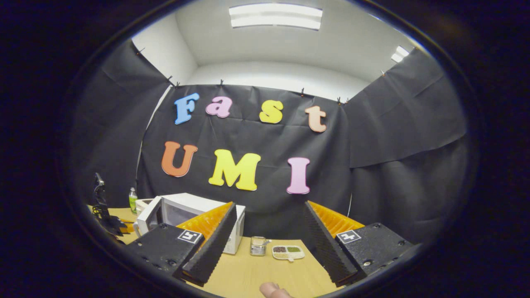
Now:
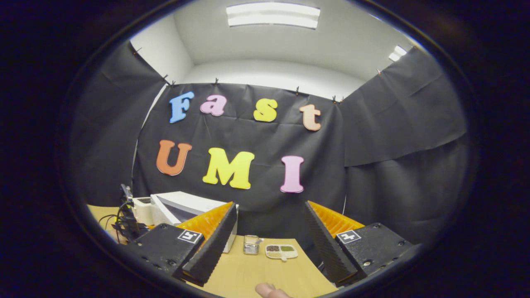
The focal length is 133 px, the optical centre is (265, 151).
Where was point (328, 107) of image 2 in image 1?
[333, 109]
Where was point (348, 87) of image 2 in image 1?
[353, 88]
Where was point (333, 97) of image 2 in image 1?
[338, 99]
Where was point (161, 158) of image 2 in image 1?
[166, 159]
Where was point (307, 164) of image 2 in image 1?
[313, 165]
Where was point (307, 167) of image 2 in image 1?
[313, 168]
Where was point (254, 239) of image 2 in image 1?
[261, 240]
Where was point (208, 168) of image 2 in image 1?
[214, 169]
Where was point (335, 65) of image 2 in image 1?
[339, 66]
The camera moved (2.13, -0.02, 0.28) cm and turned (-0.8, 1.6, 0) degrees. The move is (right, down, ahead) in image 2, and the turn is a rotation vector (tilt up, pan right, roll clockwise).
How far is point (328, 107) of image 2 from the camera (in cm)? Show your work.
Match in image 1: (333, 109)
Lens distortion: too large to triangulate
Estimated depth ≈ 120.2 cm
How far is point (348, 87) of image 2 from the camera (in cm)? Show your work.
Match in image 1: (353, 88)
Lens distortion: too large to triangulate
Estimated depth ≈ 175.3 cm
